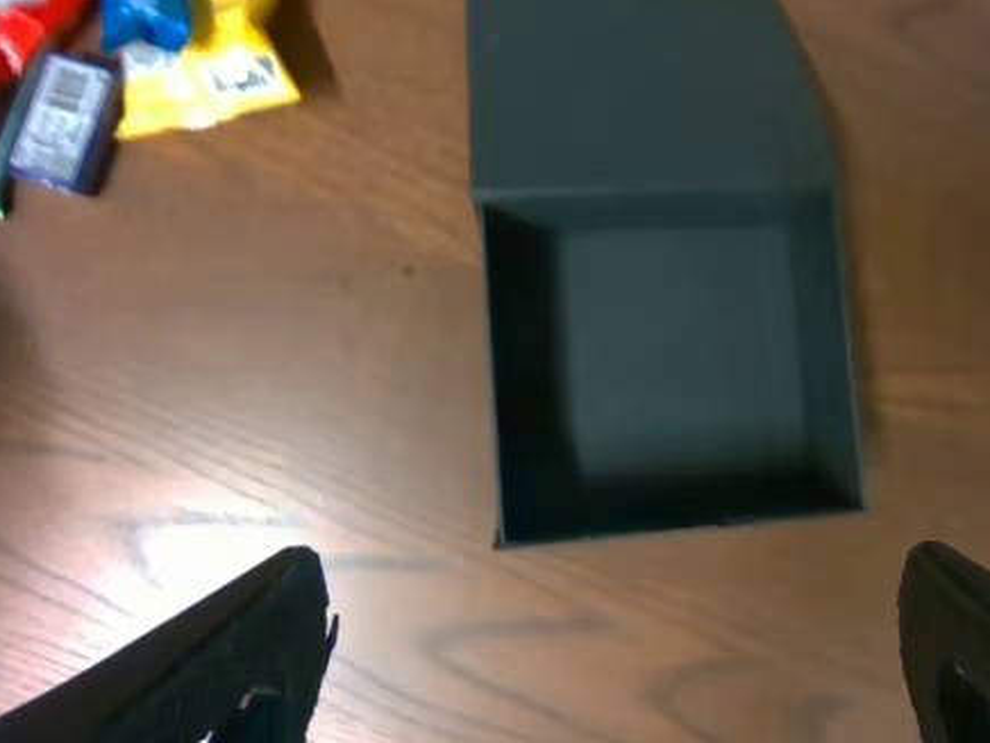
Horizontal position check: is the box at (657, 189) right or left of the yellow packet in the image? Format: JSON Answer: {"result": "right"}
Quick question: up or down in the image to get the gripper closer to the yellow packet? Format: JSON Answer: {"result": "up"}
